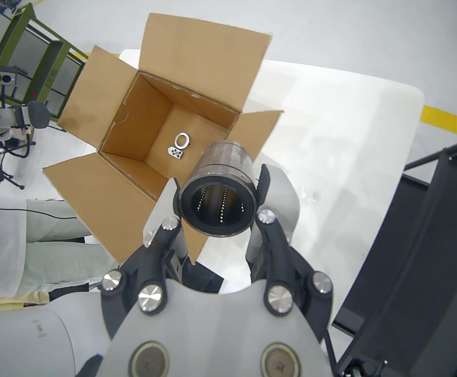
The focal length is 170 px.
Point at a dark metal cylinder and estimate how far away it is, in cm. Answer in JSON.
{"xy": [218, 203], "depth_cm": 11.7}
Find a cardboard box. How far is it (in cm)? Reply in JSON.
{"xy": [192, 81], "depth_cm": 33.7}
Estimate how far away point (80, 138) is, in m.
0.427
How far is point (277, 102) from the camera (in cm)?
44.5
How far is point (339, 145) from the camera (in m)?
0.383
